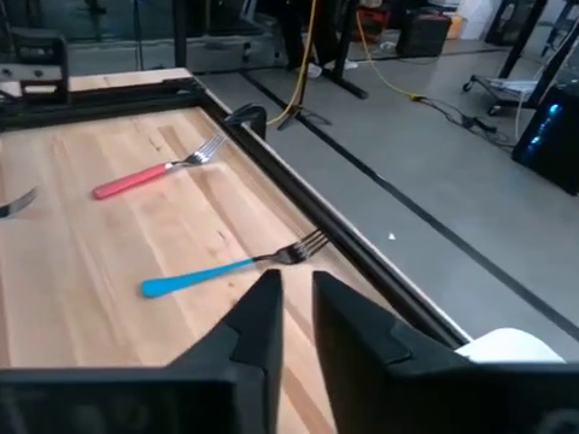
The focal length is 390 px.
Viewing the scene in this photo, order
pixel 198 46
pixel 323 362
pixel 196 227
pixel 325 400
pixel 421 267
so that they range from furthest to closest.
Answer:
pixel 198 46, pixel 421 267, pixel 196 227, pixel 325 400, pixel 323 362

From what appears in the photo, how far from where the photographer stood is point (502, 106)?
3.404m

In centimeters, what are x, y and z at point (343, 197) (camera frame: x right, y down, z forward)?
(28.6, -10.7, 213.1)

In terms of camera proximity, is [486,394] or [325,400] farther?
[325,400]

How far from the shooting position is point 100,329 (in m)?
0.317

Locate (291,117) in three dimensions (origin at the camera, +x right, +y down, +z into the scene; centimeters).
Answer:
(0.9, -70.9, 279.6)

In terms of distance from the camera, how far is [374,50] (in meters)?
4.342

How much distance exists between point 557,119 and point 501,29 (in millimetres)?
3496

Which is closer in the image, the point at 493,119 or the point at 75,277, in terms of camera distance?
the point at 75,277

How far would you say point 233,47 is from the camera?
3.424 metres

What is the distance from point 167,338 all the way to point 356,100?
10.253ft

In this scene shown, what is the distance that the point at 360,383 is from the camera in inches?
2.75

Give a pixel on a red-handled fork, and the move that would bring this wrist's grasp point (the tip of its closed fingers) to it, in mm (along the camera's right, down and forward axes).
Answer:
[155, 170], offset (-178, -79, 386)

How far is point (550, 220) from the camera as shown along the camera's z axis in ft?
7.352

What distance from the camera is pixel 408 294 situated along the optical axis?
1.257ft

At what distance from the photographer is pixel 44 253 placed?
1.208 feet

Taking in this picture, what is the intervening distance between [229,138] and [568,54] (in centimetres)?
316.3

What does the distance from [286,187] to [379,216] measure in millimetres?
1603
